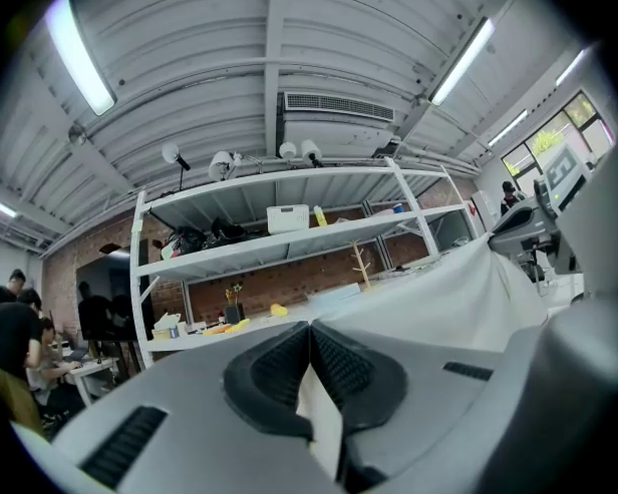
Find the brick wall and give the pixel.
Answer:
(x=288, y=279)
